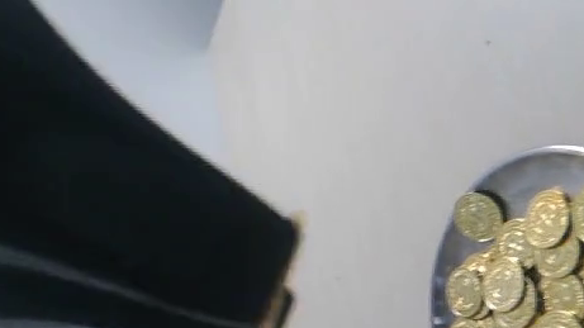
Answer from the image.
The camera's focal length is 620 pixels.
Is the gold coin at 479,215 less than 0.6 in in width?
No
Measured from the camera's view, what's the offset of the gold coin at 479,215 from the plate at 566,167 in left/right, up/down and forward/back? In inches, please.
left 1.3, down 1.0 and forward 2.3
